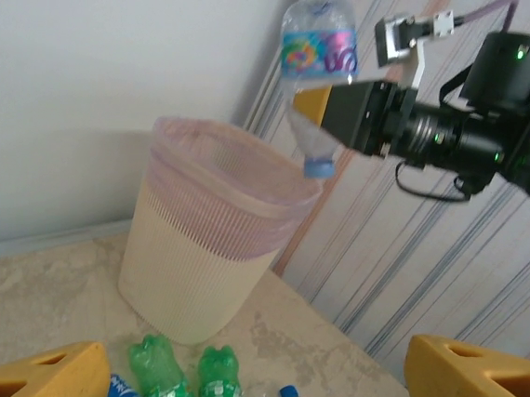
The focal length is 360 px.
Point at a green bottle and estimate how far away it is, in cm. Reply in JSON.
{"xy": [221, 395], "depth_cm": 48.3}
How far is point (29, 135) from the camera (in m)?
0.61
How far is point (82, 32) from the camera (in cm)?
57.2
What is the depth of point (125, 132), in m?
0.75
